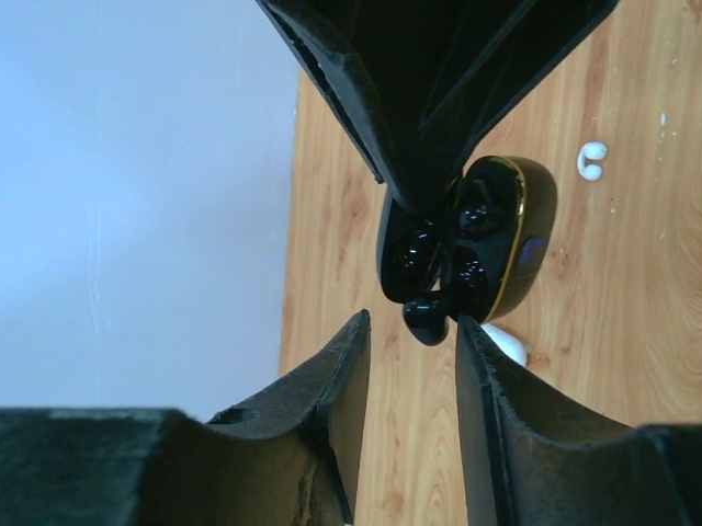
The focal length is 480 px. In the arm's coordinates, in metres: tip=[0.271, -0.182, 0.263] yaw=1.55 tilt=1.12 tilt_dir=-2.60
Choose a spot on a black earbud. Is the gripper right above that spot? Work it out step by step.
Black earbud: pixel (427, 318)
Spot straight below the gripper: (413, 323)
Gap right in the image ≈ 0.007 m
Gap up in the image ≈ 0.002 m
Image right, in the arm's axes = (cos(yaw), sin(yaw)) = (cos(1.55), sin(1.55)) = (0.021, 1.000)
Image up, in the arm's axes = (-sin(yaw), cos(yaw)) = (-1.000, 0.021)
Move = gap right · image right + gap up · image up = 0.007 · (0.021, 1.000) + 0.002 · (-1.000, 0.021) = (-0.002, 0.007) m
Target = tip + move = (0.271, -0.182) + (-0.002, 0.007) = (0.269, -0.175) m
Distance to move = √((-0.002)² + 0.007²) = 0.007 m
Lined up (within 0.02 m)? 0.007 < 0.02, so yes
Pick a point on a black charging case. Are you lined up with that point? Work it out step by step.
Black charging case: pixel (496, 236)
Spot straight below the gripper: (413, 323)
Gap right in the image ≈ 0.025 m
Gap up in the image ≈ 0.028 m
Image right, in the arm's axes = (cos(yaw), sin(yaw)) = (cos(1.55), sin(1.55)) = (0.021, 1.000)
Image up, in the arm's axes = (-sin(yaw), cos(yaw)) = (-1.000, 0.021)
Move = gap right · image right + gap up · image up = 0.025 · (0.021, 1.000) + 0.028 · (-1.000, 0.021) = (-0.027, 0.026) m
Target = tip + move = (0.271, -0.182) + (-0.027, 0.026) = (0.244, -0.156) m
Distance to move = √((-0.027)² + 0.026²) = 0.037 m
Lined up (within 0.02 m)? 0.037 ≥ 0.02, so no
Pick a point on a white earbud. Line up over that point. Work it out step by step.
White earbud: pixel (593, 153)
Spot straight below the gripper: (413, 323)
Gap right in the image ≈ -0.062 m, after correcting for the viewing angle (in raw pixels, the point is right of the landing spot)
Gap up in the image ≈ 0.100 m
Image right, in the arm's axes = (cos(yaw), sin(yaw)) = (cos(1.55), sin(1.55)) = (0.021, 1.000)
Image up, in the arm's axes = (-sin(yaw), cos(yaw)) = (-1.000, 0.021)
Move = gap right · image right + gap up · image up = -0.062 · (0.021, 1.000) + 0.100 · (-1.000, 0.021) = (-0.101, -0.060) m
Target = tip + move = (0.271, -0.182) + (-0.101, -0.060) = (0.170, -0.242) m
Distance to move = √((-0.101)² + (-0.060)²) = 0.117 m
Lined up before moving (within 0.02 m)? 0.117 ≥ 0.02, so no
